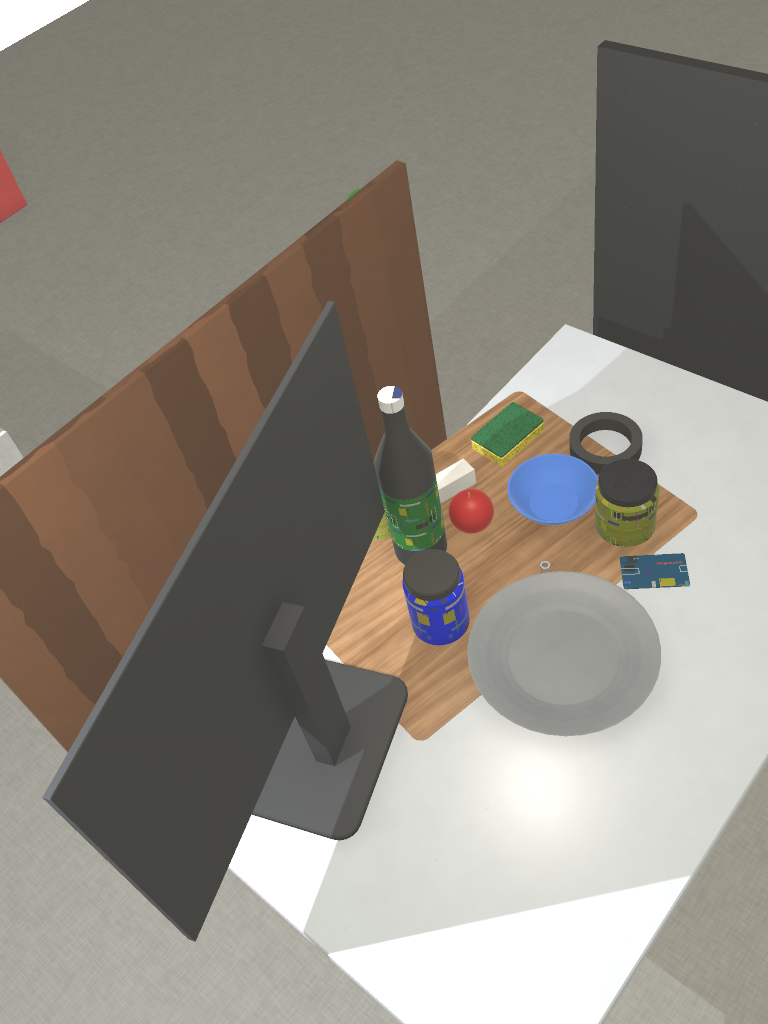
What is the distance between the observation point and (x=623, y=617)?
1253mm

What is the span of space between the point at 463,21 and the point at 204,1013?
4.179 m

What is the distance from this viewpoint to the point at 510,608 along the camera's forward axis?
1.287 m

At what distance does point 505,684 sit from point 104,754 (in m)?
0.596

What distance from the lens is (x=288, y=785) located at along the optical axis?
46.44 inches

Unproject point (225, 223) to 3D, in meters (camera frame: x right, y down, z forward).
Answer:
(-0.604, -1.098, 3.709)

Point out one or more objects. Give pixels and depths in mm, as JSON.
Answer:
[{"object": "bowl", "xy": [552, 489], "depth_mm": 1416}, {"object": "bottle", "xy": [407, 482], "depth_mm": 1228}]

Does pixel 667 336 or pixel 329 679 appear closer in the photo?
pixel 329 679

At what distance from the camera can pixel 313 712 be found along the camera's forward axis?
3.569 ft

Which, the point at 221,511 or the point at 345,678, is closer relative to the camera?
the point at 221,511

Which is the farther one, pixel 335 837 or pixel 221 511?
pixel 335 837

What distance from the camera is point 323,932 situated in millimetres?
1074

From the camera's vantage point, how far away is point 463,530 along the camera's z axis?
1.369m

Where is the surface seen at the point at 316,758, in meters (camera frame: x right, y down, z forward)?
(-0.082, 0.300, 1.187)

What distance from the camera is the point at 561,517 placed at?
4.532 feet

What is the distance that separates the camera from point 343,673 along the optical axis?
4.157 feet

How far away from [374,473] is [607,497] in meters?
0.312

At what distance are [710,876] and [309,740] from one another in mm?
1184
